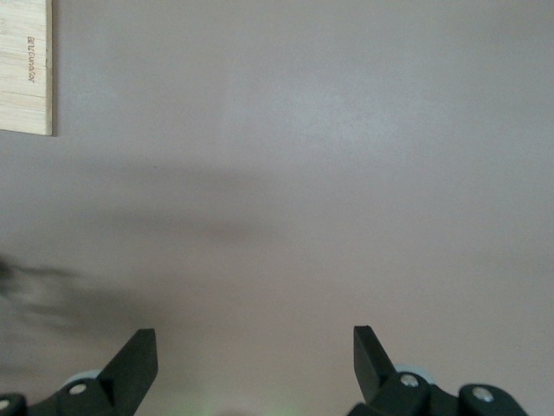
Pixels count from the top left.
**Question:** Let me know the depth of the point at (538, 201). Tell me briefly.
**Answer:** Close to 60.7 cm.

**Question:** camera to the point at (114, 382) distance pls
Tell me briefly.
**Answer:** Estimated at 11.3 cm.

**Question:** What is the distance between the camera and the point at (55, 334)? Tell me briefly.
**Answer:** It's 66.4 cm away.

